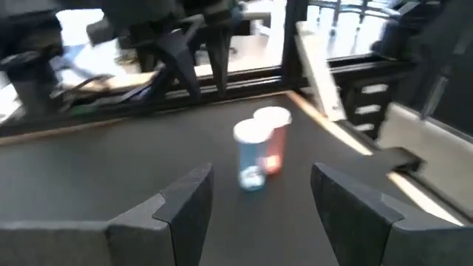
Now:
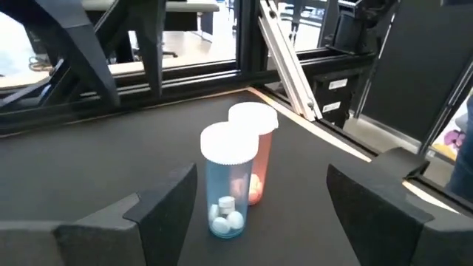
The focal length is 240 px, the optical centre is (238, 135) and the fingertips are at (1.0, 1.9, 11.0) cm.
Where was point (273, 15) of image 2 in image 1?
[306, 33]
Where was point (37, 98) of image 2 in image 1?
[140, 95]
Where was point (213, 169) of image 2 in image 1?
[244, 148]
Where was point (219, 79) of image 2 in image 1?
[267, 83]
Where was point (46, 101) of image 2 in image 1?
[147, 97]
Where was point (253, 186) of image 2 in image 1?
[271, 163]
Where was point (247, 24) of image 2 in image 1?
[286, 40]
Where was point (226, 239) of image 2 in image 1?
[252, 192]
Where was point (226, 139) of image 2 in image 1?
[251, 130]
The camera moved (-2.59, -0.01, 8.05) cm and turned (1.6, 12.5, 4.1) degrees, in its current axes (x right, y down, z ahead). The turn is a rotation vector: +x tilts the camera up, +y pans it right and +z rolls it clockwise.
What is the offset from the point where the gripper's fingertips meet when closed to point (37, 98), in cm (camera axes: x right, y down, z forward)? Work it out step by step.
Same point in image 1: (140, 95)
Lens distortion: small
Corrected for the turn = (140, 95) rotated by (-1.6, -12.5, -4.1) degrees = (70, 107)
Disparity in x = 70 - 37 = 33 px
Pixels from centre = 70 - 238 = -168 px
Depth = (focal length * move right - pixels from centre * move ahead) / disparity = (240 * (-2.59) - (-168) * 8.05) / 33 = (-621.6 - (-1352.4)) / 33 = 730.8 / 33 = 22.1 cm
Right of the camera ≈ -18.8 cm
Down from the camera ≈ -3.4 cm
From the fingertips = (right, down, depth) - fingertips = (-18.8, -3.4, 22.1) - (1.0, 1.9, 11.0) = (-19.8, -5.3, 11.1) cm
Between the fingers? no
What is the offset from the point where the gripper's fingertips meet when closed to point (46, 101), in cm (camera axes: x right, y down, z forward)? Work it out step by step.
Same point in image 1: (147, 97)
Lens distortion: small
Corrected for the turn = (147, 97) rotated by (-1.6, -12.5, -4.1) degrees = (78, 109)
Disparity in x = 78 - 46 = 32 px
Pixels from centre = 78 - 238 = -160 px
Depth = (focal length * move right - pixels from centre * move ahead) / disparity = (240 * (-2.59) - (-160) * 8.05) / 32 = (-621.6 - (-1288)) / 32 = 666.4 / 32 = 20.8 cm
Right of the camera ≈ -16.8 cm
Down from the camera ≈ -3.0 cm
From the fingertips = (right, down, depth) - fingertips = (-16.8, -3.0, 20.8) - (1.0, 1.9, 11.0) = (-17.8, -4.9, 9.8) cm
Between the fingers? no
